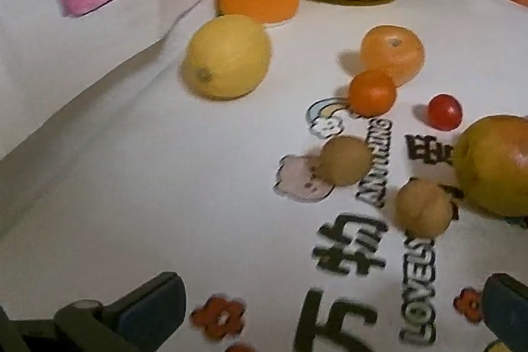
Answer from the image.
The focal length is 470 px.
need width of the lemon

5.5 cm.

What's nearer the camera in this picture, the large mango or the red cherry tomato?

The large mango.

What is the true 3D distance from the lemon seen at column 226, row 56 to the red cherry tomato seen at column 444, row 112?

14.4 cm.

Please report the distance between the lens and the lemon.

27.9 cm.

